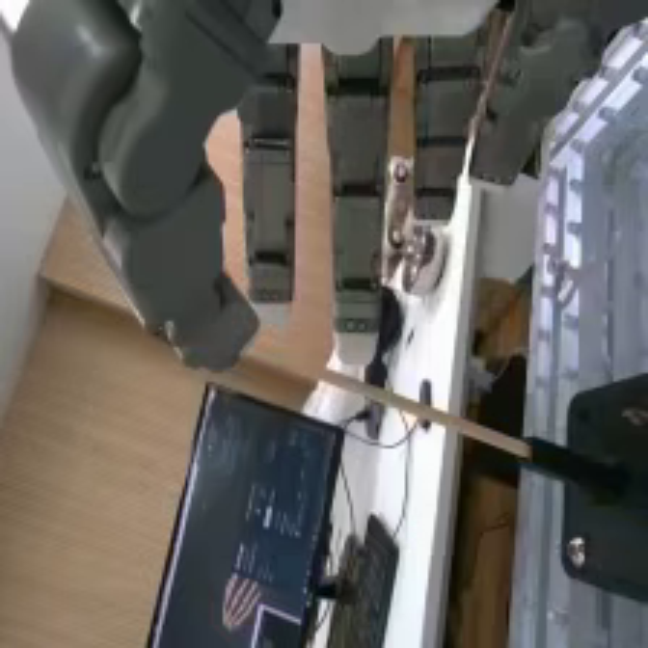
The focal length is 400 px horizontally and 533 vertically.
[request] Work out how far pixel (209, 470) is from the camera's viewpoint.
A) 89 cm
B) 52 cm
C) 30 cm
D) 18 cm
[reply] A
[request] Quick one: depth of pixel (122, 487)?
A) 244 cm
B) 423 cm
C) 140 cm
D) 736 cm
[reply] A
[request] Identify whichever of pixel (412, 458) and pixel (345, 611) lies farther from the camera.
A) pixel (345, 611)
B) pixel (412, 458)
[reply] A
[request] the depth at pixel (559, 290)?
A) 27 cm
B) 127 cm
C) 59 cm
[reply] A
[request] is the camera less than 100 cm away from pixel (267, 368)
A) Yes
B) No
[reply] B
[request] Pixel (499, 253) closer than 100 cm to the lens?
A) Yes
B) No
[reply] A
